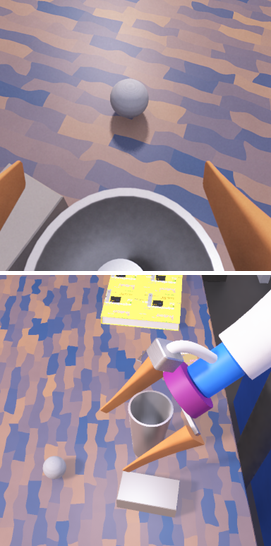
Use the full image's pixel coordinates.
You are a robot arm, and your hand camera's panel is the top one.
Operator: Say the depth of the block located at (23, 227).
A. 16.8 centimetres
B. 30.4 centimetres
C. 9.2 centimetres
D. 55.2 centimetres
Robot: A
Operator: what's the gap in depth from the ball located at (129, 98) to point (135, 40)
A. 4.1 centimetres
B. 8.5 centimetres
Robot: B
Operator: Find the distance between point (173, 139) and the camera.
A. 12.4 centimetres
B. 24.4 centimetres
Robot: B
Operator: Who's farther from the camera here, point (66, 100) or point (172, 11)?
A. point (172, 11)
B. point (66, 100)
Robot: A
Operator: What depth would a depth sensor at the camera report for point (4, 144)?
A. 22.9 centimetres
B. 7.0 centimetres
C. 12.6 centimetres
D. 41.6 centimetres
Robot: A
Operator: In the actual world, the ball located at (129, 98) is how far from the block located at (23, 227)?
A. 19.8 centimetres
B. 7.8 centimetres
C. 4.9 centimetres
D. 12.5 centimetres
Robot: D
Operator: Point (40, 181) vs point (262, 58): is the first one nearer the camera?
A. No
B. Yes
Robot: B
